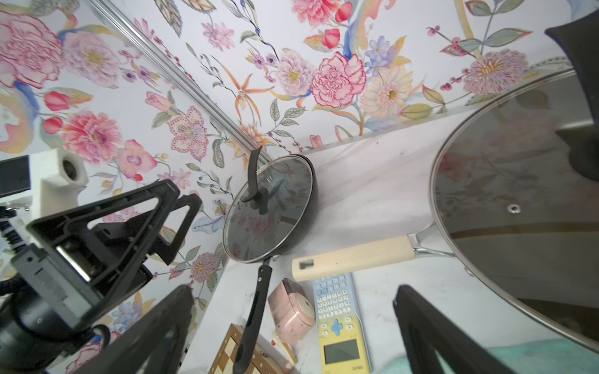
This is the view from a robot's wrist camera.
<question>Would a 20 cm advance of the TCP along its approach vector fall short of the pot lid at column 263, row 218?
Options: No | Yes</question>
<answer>Yes</answer>
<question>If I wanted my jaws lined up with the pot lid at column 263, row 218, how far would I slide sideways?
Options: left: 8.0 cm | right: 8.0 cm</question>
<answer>left: 8.0 cm</answer>
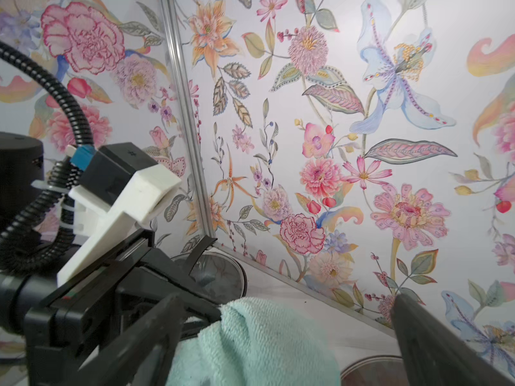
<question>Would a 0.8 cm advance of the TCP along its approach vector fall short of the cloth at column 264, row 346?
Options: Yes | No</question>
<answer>Yes</answer>
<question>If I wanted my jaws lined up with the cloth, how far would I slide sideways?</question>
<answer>left: 1.5 cm</answer>
